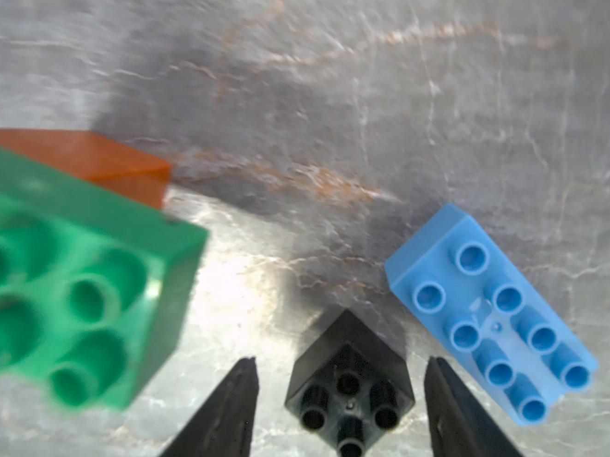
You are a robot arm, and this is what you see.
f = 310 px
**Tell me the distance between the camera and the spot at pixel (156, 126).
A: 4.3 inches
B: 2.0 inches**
A

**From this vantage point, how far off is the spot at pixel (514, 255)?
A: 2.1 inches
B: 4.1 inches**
B

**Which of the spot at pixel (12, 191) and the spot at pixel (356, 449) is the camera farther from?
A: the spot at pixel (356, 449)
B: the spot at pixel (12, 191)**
A

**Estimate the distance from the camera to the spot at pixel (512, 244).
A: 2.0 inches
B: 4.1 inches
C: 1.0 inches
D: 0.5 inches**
B

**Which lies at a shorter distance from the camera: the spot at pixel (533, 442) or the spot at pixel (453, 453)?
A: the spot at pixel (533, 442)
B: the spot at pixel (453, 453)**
B

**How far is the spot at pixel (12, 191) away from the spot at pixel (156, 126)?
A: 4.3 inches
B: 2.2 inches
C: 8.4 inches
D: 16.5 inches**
B

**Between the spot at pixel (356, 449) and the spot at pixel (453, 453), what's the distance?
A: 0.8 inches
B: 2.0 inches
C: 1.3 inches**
C

